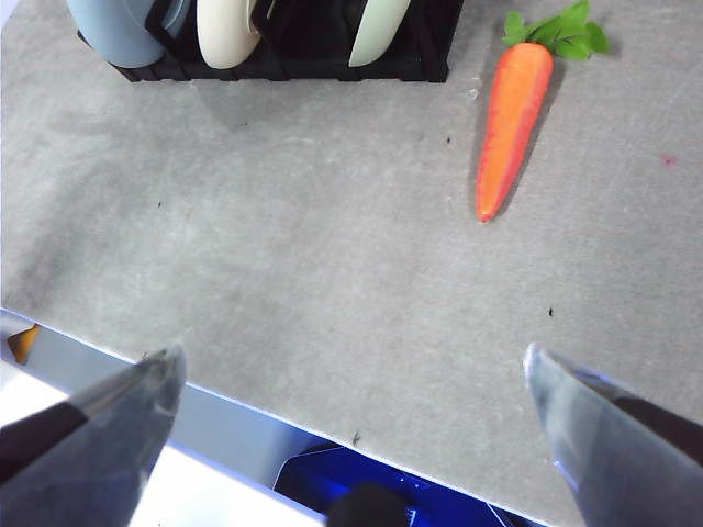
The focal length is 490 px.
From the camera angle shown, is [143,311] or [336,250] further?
[143,311]

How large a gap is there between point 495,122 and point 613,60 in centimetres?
10.6

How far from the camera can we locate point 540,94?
373mm

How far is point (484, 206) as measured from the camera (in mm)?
365

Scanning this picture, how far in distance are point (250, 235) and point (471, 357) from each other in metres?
0.227

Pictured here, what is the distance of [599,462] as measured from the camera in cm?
10.3

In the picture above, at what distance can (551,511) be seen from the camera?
299 millimetres

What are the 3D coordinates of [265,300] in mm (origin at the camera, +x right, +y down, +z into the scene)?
(-82, 33, 425)

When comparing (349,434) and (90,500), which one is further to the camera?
(349,434)

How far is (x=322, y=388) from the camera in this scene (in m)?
0.380

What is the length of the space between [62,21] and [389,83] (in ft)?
1.848

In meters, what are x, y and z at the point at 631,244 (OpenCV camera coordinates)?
(0.181, -0.012, 0.333)

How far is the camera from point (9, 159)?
0.644 meters

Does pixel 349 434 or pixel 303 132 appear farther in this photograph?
pixel 303 132

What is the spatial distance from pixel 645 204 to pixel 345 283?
0.223 metres

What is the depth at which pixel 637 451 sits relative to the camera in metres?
0.092

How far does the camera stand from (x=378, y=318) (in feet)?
1.254

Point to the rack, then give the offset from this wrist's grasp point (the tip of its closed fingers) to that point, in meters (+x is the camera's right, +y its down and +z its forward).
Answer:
(298,45), offset (-0.061, -0.240, 0.357)
